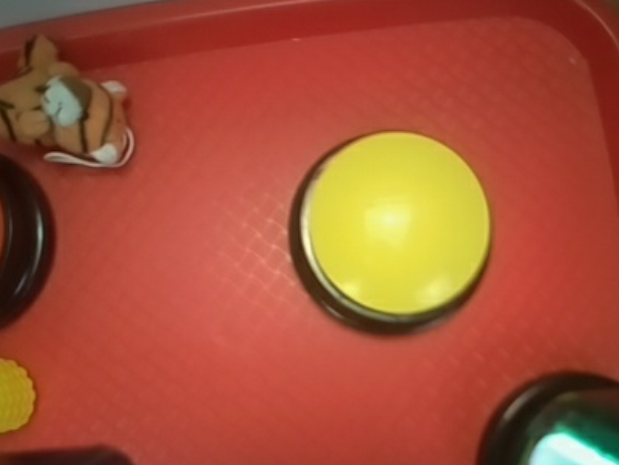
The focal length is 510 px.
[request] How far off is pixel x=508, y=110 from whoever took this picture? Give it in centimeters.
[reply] 24.2 centimeters
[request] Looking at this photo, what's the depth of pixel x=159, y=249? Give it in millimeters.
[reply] 233 millimeters
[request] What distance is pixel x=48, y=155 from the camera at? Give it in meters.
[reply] 0.223 meters
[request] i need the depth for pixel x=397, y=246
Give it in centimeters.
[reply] 19.2 centimeters
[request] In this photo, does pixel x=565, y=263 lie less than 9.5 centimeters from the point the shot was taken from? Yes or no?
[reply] no
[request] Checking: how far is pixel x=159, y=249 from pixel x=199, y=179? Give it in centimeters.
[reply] 3.6 centimeters
